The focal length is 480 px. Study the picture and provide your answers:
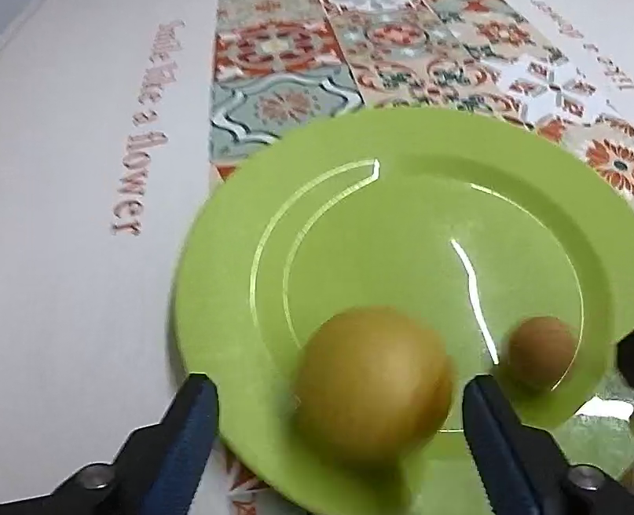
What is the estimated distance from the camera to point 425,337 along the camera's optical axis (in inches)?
5.60

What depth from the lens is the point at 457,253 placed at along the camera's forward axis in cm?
21.1

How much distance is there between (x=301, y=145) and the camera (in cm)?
24.0

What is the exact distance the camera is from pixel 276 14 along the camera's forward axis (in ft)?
1.298

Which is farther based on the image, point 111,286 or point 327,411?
point 111,286

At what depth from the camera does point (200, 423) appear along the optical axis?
0.350 ft

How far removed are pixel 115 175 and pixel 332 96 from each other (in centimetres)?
14.5

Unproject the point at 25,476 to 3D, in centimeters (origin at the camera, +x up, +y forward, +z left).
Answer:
(-8.9, 15.8, 12.1)

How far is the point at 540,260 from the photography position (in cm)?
20.6

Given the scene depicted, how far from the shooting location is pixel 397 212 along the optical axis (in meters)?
0.227

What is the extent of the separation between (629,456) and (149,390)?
7.24 inches

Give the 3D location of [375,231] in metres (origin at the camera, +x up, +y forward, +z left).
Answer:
(0.012, 0.220, -0.027)

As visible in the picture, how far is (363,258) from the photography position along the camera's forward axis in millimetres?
211

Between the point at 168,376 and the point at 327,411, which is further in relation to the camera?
the point at 168,376

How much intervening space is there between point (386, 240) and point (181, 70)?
0.744ft

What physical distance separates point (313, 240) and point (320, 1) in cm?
30.2

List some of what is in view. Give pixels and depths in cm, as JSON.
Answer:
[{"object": "green plate", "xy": [425, 213], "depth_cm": 22.6}, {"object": "big yellow pear", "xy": [374, 384], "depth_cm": 13.0}, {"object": "small brown round fruit", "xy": [540, 352], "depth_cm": 15.7}]

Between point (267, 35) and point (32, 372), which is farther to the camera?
point (267, 35)
